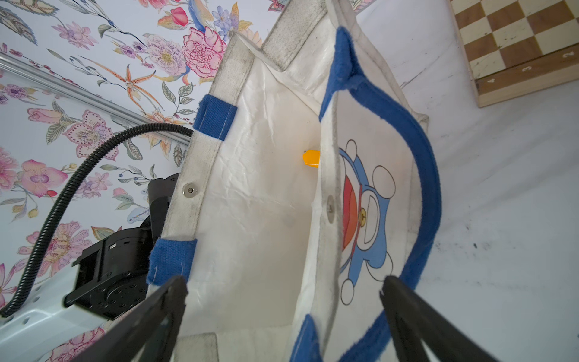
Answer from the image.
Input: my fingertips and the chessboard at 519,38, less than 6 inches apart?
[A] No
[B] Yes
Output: A
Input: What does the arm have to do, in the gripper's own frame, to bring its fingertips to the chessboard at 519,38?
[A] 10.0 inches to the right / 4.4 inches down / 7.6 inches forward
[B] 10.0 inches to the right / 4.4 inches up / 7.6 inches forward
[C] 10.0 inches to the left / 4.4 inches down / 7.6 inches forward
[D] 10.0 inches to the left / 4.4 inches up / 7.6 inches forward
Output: B
